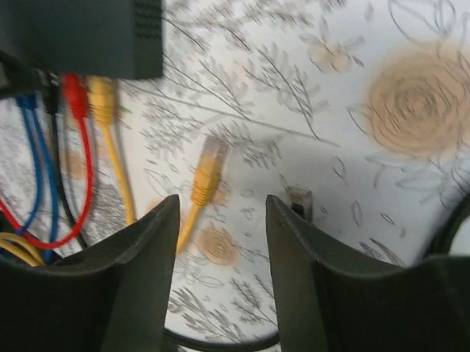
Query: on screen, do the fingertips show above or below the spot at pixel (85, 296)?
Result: above
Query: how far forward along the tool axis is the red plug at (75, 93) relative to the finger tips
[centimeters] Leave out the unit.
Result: 9.4
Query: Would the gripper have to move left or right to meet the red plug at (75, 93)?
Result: left
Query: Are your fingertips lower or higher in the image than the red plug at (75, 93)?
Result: lower
